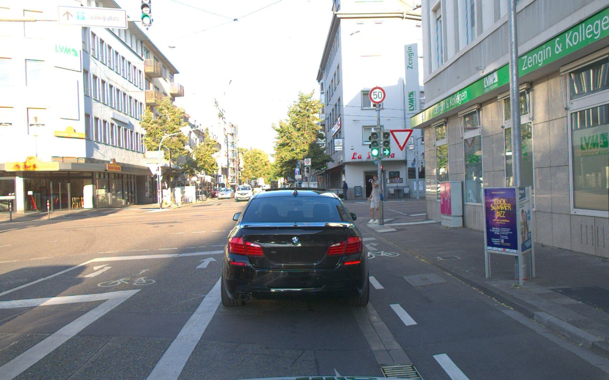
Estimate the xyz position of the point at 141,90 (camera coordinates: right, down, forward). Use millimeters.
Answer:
(-16981, -9343, 51800)

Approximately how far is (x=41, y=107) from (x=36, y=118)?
753 mm

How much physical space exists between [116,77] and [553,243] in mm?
41408

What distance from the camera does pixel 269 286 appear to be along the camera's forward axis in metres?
5.67

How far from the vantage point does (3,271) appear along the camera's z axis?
984 cm

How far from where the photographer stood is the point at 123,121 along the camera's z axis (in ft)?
148

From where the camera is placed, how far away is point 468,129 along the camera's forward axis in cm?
1782

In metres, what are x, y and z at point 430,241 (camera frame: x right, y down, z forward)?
(2.90, 1.24, 12.24)

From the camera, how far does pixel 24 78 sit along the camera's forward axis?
33587 mm

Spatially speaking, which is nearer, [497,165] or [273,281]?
[273,281]

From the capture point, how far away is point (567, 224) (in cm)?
965

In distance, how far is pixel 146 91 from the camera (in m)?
53.1

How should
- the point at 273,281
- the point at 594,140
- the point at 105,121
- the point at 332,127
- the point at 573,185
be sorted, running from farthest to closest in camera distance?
1. the point at 332,127
2. the point at 105,121
3. the point at 573,185
4. the point at 594,140
5. the point at 273,281

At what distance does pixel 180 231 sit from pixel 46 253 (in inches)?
200

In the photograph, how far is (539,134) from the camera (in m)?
10.6

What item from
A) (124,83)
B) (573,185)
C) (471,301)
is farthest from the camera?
(124,83)

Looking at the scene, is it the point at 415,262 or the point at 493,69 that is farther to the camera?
the point at 493,69

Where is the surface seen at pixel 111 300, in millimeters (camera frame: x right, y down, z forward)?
(-2714, 1488, 7020)

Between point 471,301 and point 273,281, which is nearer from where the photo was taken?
point 273,281

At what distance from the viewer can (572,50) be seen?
8490mm

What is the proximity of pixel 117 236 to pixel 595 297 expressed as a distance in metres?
14.0

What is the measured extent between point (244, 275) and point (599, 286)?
446cm

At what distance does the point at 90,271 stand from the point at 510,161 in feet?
31.1
